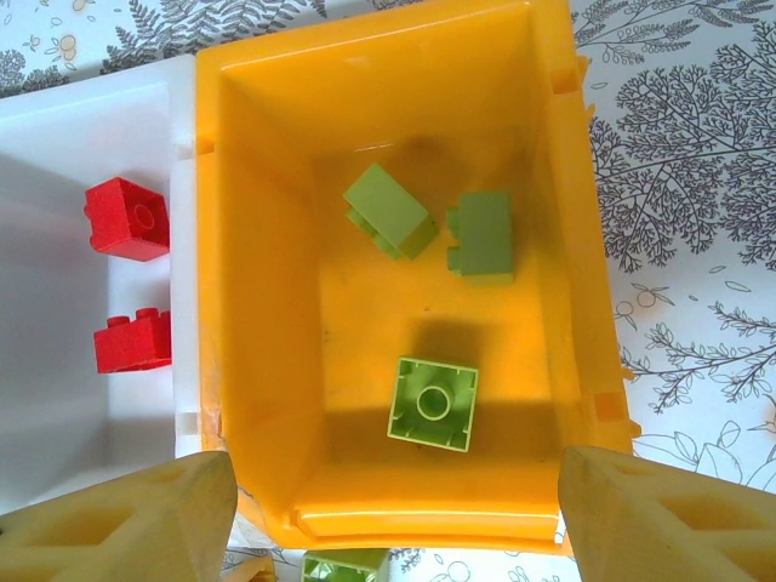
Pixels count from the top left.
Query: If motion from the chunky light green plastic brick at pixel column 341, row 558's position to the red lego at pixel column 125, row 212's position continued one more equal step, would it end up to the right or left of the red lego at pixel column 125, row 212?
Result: left
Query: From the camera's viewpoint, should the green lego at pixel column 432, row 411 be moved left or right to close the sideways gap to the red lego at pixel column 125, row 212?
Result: left
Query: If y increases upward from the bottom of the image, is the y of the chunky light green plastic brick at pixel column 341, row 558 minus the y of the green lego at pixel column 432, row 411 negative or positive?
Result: negative
